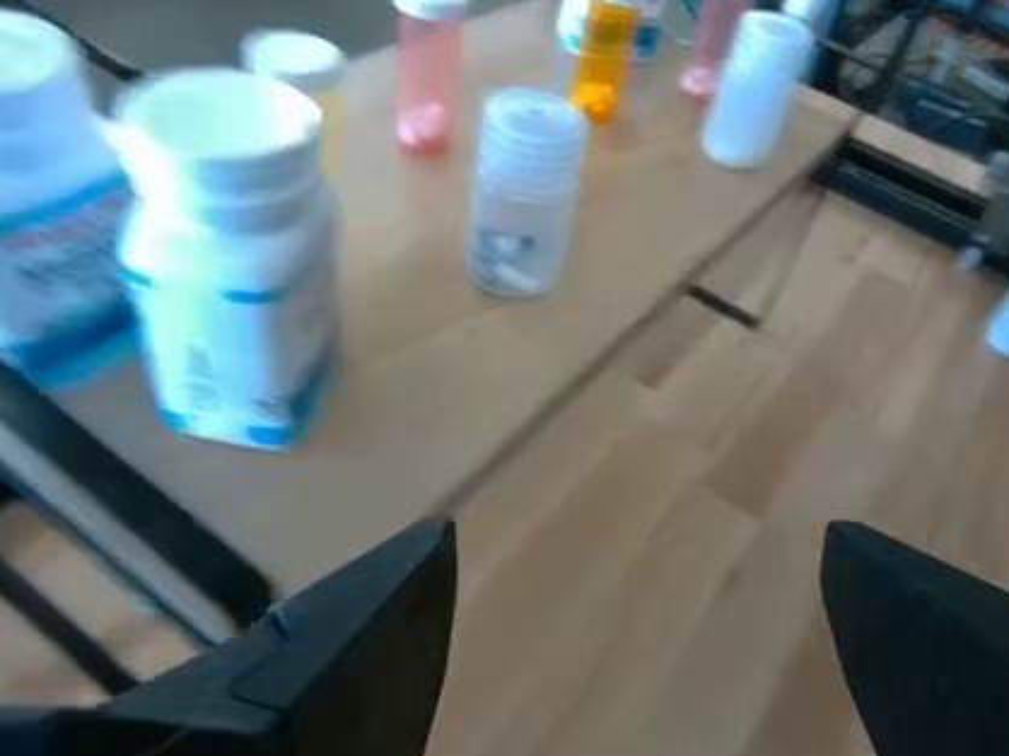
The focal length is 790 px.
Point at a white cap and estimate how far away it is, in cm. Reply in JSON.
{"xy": [286, 54], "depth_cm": 23.3}
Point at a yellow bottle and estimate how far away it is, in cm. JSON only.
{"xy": [604, 85], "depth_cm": 36.2}
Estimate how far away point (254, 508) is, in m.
0.197
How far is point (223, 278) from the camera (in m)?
0.167
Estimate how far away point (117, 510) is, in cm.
15.3
